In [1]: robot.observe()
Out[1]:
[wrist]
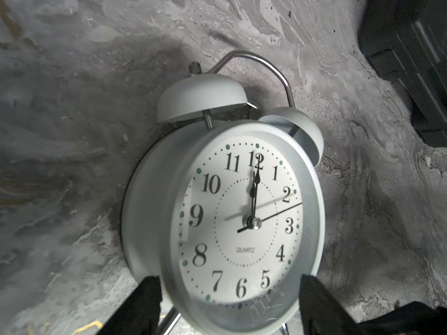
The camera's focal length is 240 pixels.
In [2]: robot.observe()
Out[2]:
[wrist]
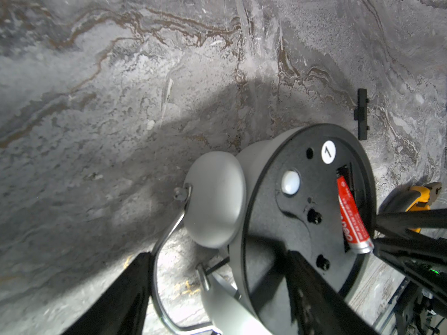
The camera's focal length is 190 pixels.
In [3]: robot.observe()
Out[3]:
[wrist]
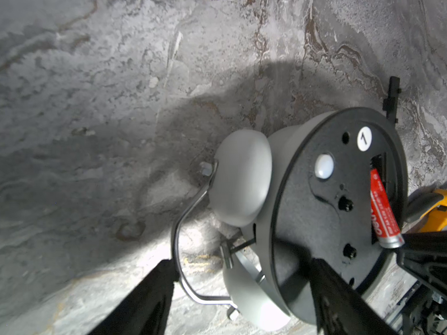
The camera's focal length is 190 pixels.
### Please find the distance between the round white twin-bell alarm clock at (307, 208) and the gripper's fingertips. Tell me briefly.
It measures 4.3 cm.

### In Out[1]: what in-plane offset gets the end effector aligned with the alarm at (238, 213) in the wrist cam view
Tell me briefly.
That's 0.3 cm to the right and 1.0 cm up.

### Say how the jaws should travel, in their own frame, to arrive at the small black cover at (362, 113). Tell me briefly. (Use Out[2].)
Move 15.8 cm to the right, 3.5 cm up and 14.5 cm forward.

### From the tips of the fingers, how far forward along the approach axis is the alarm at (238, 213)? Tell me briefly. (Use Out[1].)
I'd say 3.3 cm.

